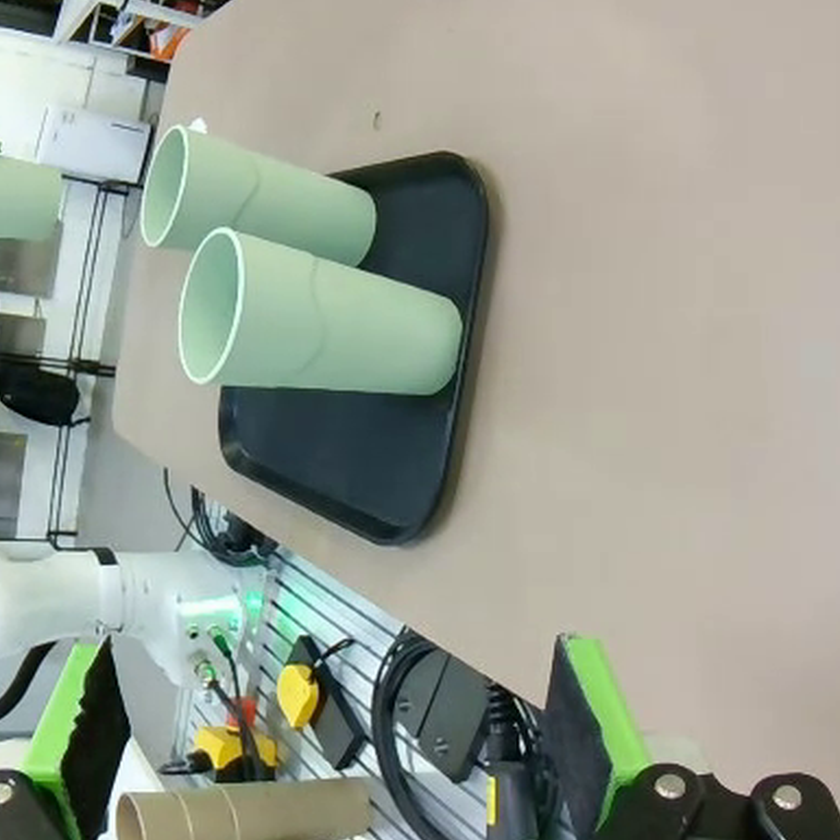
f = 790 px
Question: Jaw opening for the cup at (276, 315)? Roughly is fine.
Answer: around 3 in

